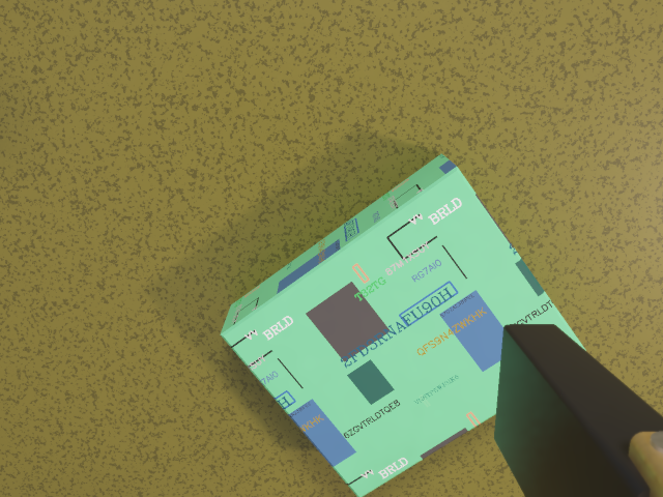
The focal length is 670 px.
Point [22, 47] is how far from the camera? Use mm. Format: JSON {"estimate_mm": 205}
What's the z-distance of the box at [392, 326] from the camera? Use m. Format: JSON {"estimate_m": 0.204}
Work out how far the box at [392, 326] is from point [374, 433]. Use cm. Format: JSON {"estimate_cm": 3.7}
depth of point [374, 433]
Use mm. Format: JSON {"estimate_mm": 214}
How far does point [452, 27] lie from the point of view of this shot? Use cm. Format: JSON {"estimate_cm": 20.6}
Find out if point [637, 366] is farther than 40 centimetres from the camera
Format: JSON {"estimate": false}
